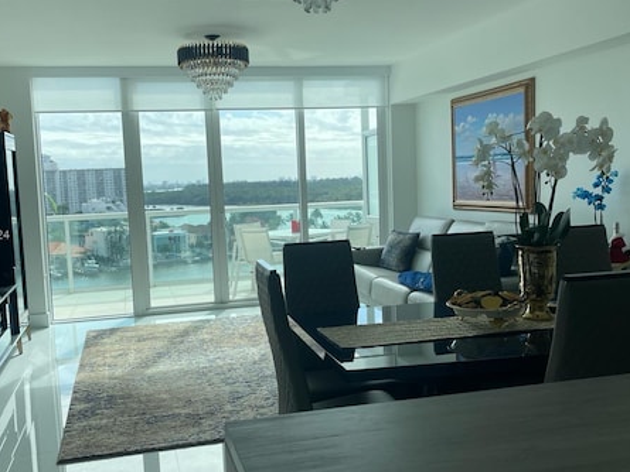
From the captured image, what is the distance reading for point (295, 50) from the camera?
18.6 ft

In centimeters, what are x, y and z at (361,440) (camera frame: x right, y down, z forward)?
(7, 31, 96)

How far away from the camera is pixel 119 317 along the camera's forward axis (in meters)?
6.35

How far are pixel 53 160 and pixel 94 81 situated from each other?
0.88 m

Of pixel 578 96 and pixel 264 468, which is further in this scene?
pixel 578 96

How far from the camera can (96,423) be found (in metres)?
3.47

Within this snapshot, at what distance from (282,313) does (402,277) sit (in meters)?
3.18

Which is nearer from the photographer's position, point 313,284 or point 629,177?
point 313,284

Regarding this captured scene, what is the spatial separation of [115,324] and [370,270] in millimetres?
2532

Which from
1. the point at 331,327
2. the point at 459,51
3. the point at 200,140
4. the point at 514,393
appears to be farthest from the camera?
the point at 200,140

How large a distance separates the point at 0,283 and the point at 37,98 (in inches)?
83.5

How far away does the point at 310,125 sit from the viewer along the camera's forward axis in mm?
6823

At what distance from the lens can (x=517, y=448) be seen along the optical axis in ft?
2.99

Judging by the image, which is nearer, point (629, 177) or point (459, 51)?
point (629, 177)

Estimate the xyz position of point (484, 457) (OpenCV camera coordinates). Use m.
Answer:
(0.24, 0.31, 0.89)

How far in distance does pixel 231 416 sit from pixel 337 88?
4.23 m

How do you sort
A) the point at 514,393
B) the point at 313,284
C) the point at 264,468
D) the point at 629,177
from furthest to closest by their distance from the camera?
1. the point at 629,177
2. the point at 313,284
3. the point at 514,393
4. the point at 264,468

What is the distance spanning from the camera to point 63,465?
9.78ft

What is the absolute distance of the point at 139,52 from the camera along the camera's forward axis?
541 centimetres

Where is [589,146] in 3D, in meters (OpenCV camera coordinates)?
(1.04, -0.34, 2.43)

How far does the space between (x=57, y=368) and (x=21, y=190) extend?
6.85 ft

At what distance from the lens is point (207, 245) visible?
6.62 metres

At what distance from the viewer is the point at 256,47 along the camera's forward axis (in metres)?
5.46
